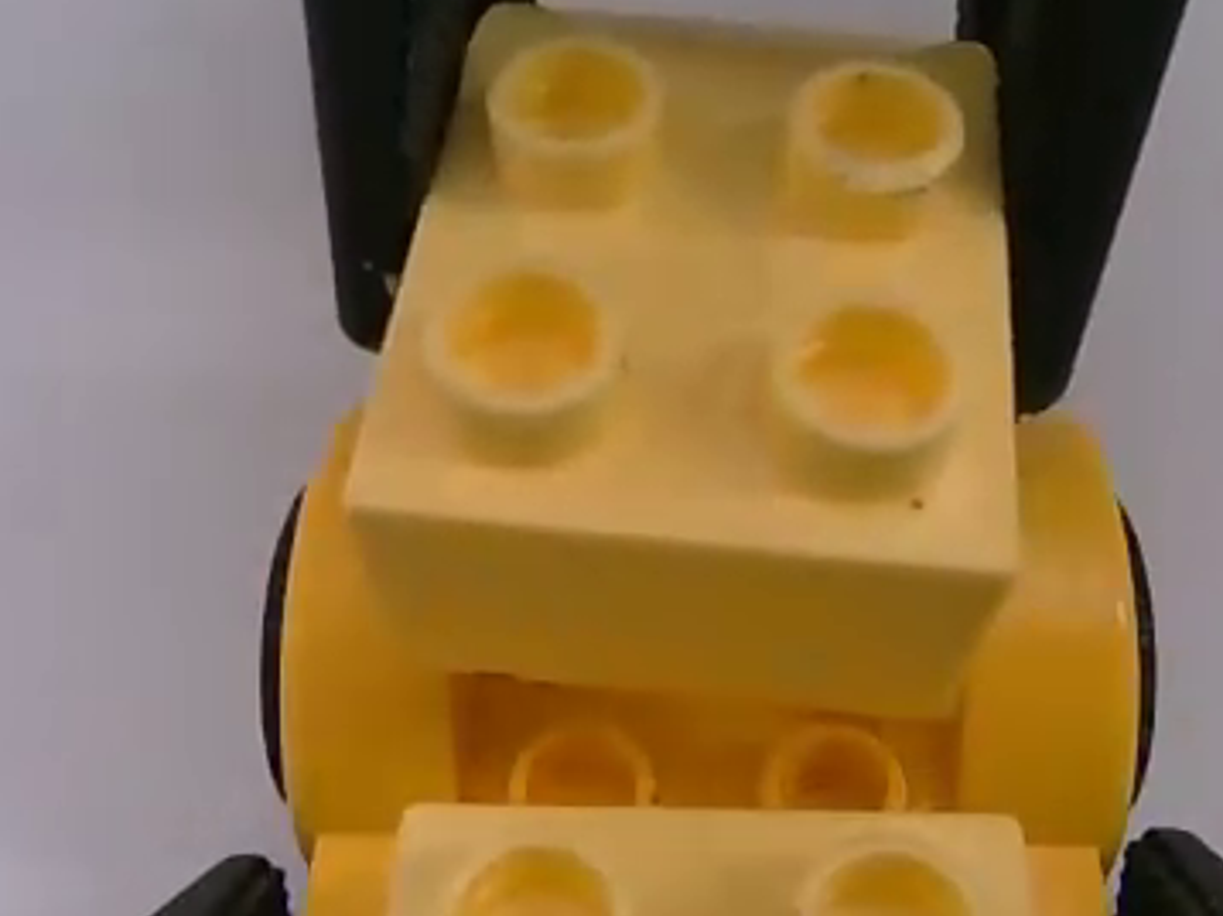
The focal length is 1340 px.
Side to side, the width of the block at (688, 422) is about 3.3 centimeters.
The camera is separated from the block at (688, 422) by 6.9 centimeters.
